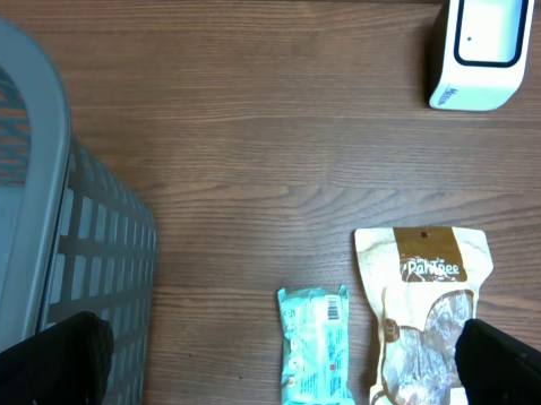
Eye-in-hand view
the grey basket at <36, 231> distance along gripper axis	2.4 inches
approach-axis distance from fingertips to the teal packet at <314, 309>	9.2 inches
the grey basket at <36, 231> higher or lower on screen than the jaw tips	higher
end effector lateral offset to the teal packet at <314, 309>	right 1.4 inches
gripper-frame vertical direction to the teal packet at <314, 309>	down
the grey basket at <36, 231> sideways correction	left 4.0 inches
